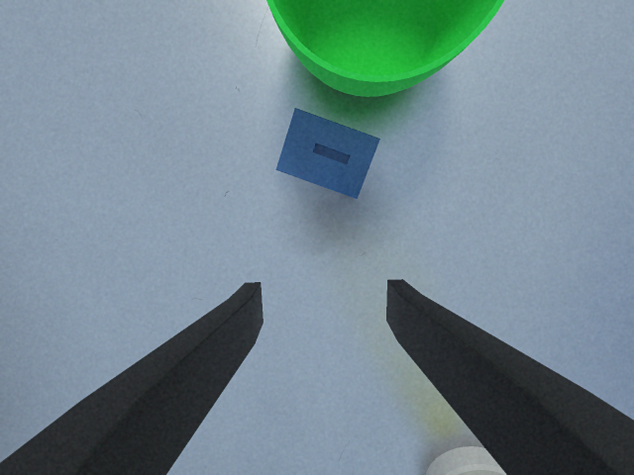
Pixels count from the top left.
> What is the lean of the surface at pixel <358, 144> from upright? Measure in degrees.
90°
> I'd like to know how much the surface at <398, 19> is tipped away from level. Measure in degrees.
0°
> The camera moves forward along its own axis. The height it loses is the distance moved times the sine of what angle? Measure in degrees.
78°
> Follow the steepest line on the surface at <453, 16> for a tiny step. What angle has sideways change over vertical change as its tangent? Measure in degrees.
20°
